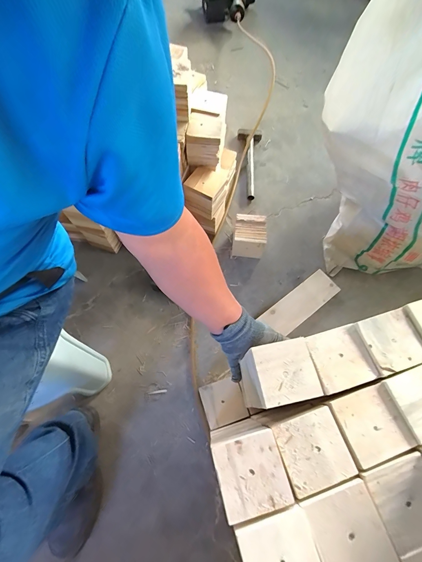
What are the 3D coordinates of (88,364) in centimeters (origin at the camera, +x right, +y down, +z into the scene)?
(-27.9, 19.1, 63.5)

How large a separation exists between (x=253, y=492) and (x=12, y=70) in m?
0.48

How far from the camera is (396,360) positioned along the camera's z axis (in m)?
0.45

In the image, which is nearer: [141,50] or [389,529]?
[141,50]

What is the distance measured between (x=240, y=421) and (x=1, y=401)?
0.46 m

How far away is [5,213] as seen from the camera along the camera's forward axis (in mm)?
165

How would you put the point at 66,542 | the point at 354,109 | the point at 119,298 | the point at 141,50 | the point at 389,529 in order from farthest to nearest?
the point at 119,298 > the point at 354,109 > the point at 66,542 > the point at 389,529 > the point at 141,50

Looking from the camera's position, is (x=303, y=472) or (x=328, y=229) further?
(x=328, y=229)

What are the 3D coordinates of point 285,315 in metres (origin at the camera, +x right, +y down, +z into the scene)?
(0.211, 0.097, 0.788)

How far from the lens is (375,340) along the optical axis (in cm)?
46.6

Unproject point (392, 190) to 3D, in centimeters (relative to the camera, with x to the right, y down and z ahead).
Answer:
(45.0, -22.4, 69.2)

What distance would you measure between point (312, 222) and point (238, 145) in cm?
46.6

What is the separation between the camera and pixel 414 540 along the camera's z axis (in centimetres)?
35.8

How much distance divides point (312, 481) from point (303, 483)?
0.044 ft

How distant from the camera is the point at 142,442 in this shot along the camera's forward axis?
66.3 cm

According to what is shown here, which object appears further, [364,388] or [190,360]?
[190,360]

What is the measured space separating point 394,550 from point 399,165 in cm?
76.4

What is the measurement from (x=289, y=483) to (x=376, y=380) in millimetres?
204

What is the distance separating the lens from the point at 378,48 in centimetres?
46.6

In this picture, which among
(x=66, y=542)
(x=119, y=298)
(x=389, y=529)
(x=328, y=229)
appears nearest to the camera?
(x=389, y=529)

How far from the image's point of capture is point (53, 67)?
0.14 meters

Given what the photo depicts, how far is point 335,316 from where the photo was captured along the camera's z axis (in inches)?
31.65

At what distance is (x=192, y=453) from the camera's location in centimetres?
65.4
